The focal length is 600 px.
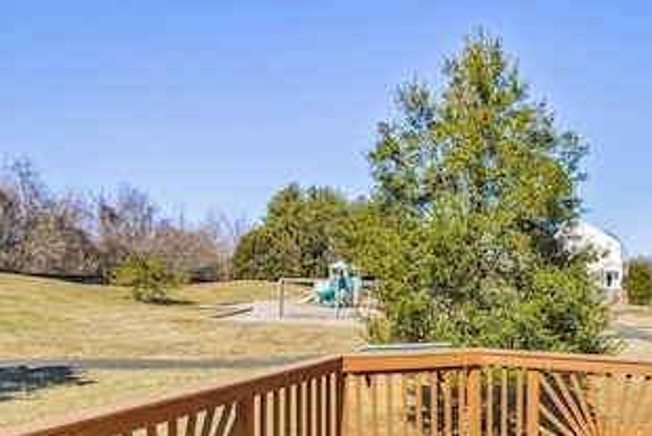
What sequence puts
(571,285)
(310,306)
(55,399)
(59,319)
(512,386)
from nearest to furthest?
(571,285) < (512,386) < (55,399) < (59,319) < (310,306)

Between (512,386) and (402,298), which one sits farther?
(512,386)

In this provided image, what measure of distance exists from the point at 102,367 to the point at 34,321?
747cm

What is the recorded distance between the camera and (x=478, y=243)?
705 centimetres

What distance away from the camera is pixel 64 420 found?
2278 mm

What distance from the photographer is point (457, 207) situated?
7.17 metres

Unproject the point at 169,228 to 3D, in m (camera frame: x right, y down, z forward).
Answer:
(-8.74, 0.77, 36.31)

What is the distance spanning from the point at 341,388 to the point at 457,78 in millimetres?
4876

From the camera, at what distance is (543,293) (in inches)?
266

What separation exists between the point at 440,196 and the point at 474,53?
6.10 feet

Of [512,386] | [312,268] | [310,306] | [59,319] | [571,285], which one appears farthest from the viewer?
[312,268]

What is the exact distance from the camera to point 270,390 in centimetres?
344

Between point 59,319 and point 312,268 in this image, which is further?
point 312,268

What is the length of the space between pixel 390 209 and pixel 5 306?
1775 centimetres

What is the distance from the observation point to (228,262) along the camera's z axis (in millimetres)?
39711

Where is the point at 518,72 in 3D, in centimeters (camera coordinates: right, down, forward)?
(246, -181, 759)

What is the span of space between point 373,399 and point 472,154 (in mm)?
4039

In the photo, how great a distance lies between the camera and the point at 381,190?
7.76 metres

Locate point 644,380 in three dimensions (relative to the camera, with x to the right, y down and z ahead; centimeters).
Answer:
(217, 110, 377)

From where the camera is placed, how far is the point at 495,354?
14.2 ft

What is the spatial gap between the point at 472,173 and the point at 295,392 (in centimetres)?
446

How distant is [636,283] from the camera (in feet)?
98.8
